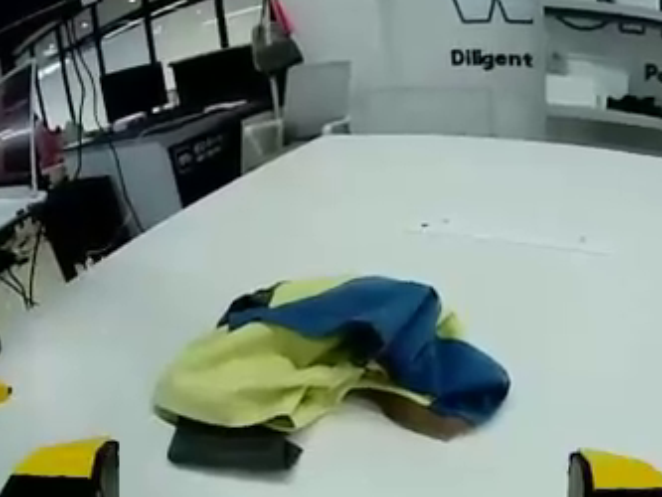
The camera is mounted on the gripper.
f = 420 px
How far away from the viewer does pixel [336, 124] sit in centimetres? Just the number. 211.8
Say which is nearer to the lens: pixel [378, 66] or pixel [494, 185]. pixel [494, 185]
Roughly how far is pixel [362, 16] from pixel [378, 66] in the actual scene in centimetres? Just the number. 34.1
